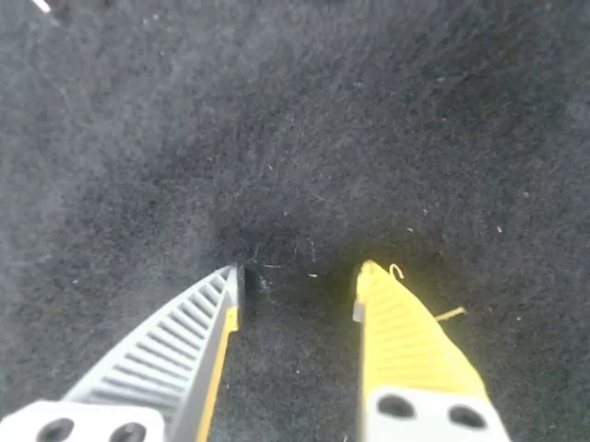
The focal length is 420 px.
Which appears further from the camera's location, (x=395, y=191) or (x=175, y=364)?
(x=395, y=191)

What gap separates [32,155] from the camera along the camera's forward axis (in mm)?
130

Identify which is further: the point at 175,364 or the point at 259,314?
the point at 259,314

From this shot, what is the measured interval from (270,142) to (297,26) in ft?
0.111

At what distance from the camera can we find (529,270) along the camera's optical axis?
0.136 meters

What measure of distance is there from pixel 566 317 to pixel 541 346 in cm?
1.3

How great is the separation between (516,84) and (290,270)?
88 mm

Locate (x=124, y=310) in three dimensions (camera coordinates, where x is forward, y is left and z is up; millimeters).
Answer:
(144, 54, -33)

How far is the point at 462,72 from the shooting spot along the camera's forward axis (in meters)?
0.123

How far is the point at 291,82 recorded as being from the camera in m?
0.126

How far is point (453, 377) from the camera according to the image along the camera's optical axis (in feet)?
0.274

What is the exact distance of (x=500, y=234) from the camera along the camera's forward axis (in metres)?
0.133

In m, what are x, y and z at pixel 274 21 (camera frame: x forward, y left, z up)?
(0.121, 0.003, 0.056)

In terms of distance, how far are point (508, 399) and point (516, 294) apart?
0.040 meters

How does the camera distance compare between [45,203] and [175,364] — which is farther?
[45,203]

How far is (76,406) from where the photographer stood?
73 mm

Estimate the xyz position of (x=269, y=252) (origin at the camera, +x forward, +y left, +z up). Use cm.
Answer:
(13.5, 0.5, -1.2)

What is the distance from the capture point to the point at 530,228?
0.436ft

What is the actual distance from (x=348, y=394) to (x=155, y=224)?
8.9 centimetres

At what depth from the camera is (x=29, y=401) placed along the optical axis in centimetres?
15.2

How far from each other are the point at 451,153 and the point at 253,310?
3.15 inches
